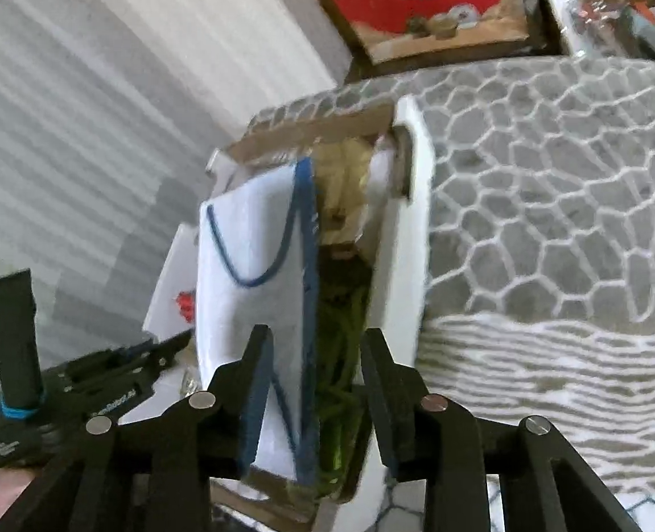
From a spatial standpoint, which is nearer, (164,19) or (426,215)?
(426,215)

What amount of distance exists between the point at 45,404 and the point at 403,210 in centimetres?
22.6

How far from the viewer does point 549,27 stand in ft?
1.481

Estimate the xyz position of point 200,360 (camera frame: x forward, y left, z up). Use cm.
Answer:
(20.9, 8.0, -6.1)

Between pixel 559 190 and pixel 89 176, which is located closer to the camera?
pixel 559 190

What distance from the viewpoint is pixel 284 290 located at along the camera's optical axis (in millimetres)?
182

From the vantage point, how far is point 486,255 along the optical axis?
0.199 meters

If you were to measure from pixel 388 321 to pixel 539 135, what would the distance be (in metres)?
0.180

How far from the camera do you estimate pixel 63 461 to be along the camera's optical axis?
52 mm

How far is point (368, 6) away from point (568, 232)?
1.782ft

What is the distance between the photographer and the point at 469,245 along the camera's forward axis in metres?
0.208

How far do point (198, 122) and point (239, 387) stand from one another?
44.4 centimetres

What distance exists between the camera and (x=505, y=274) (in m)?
0.189

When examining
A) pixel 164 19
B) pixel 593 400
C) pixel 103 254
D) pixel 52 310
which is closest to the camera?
pixel 593 400

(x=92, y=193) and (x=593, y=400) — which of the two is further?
(x=92, y=193)

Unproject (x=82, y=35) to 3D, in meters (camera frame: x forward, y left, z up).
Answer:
(0.271, 0.289, 0.269)

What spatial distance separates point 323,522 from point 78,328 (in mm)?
468

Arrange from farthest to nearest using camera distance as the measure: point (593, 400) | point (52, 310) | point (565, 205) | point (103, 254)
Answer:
point (103, 254)
point (52, 310)
point (565, 205)
point (593, 400)

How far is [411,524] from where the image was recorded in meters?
0.151

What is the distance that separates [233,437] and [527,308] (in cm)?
16.9

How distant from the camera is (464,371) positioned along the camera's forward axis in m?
0.179

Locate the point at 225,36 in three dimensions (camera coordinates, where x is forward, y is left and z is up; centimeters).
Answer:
(38.5, 13.7, 30.8)

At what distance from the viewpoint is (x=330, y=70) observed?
62.1cm
